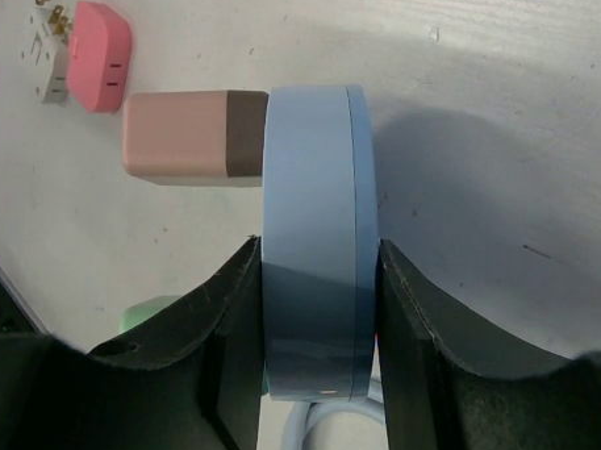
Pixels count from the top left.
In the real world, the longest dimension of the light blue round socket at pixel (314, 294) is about 8.6 cm.
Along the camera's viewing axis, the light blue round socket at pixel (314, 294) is 12.3 cm out.
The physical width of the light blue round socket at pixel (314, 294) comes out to 2.7 cm.
